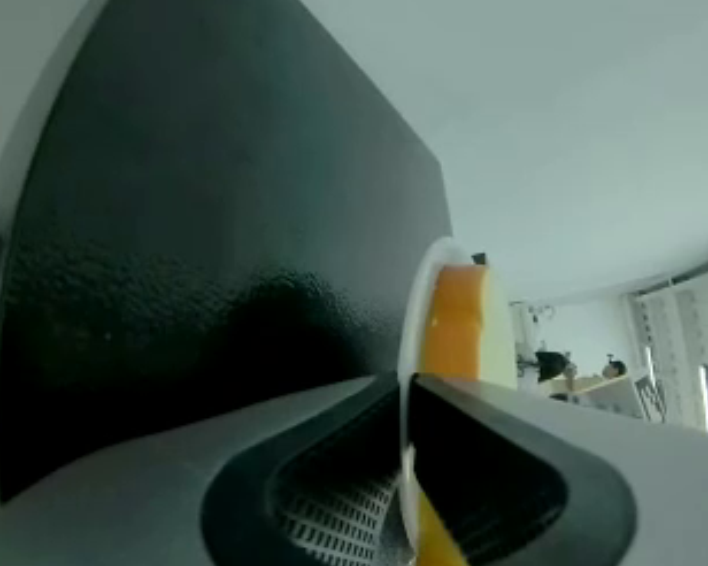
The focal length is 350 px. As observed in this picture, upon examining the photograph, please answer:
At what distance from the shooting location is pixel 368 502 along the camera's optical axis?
0.109 meters

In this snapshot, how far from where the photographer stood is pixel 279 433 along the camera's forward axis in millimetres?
85

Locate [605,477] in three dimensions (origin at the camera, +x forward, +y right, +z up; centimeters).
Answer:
(5.3, 4.5, -3.9)

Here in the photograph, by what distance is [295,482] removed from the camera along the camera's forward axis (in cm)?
7.8

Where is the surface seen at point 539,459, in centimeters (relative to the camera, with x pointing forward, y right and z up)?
(6.4, 3.6, -3.8)

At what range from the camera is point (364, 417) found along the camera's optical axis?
10.3cm

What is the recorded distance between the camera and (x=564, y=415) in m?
0.077

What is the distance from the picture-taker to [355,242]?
0.492 ft

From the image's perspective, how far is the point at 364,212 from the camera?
0.509 ft

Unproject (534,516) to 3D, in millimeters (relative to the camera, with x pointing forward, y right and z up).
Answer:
(65, 36, -52)

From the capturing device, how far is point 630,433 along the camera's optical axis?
6.1cm

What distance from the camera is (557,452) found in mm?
64
